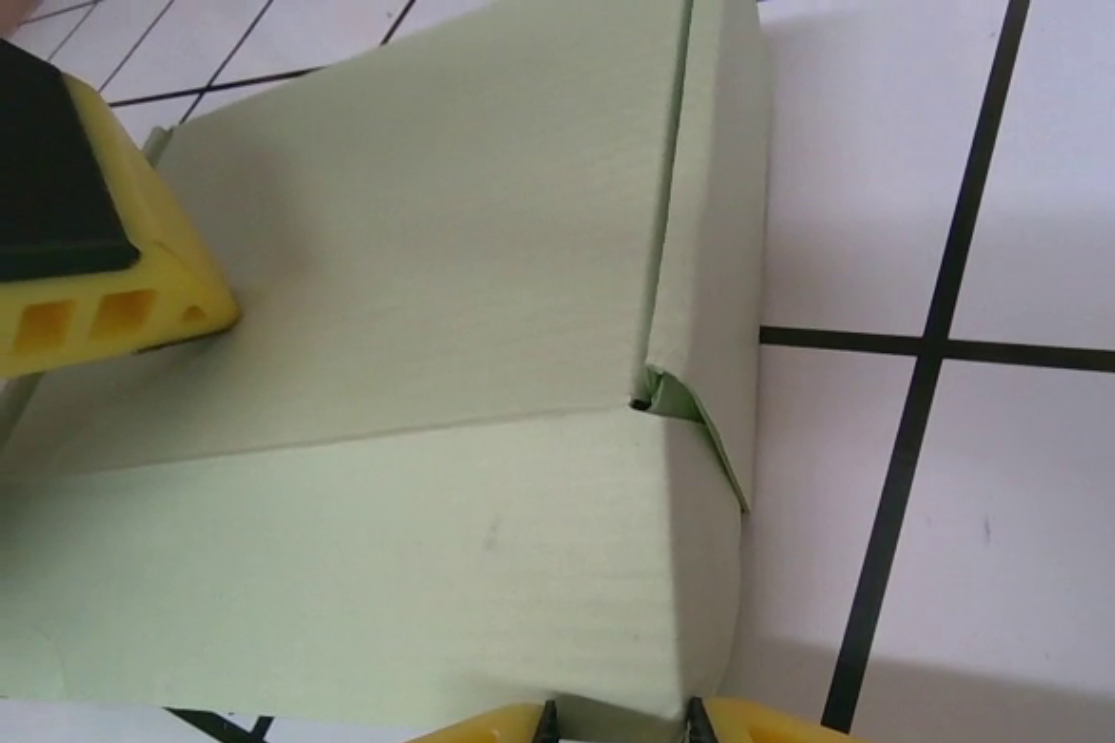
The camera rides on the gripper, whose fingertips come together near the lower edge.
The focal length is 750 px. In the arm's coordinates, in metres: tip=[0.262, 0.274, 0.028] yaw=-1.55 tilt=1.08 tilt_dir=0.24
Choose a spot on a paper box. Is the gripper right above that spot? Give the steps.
Paper box: pixel (445, 489)
Going straight down, the gripper lands at: (623, 741)
Error right in the picture ≈ -0.018 m
Error up in the picture ≈ 0.031 m
Picture right, in the arm's axes = (cos(yaw), sin(yaw)) = (cos(-1.55), sin(-1.55)) = (0.021, -1.000)
Picture up, in the arm's axes = (-sin(yaw), cos(yaw)) = (1.000, 0.021)
Move = error right × picture right + error up × picture up = -0.018 × (0.021, -1.000) + 0.031 × (1.000, 0.021) = (0.031, 0.019) m
Target = tip + move = (0.262, 0.274) + (0.031, 0.019) = (0.293, 0.293) m
Distance to move = √(0.031² + 0.019²) = 0.036 m
Lined up (within 0.02 m)? 0.036 ≥ 0.02, so no
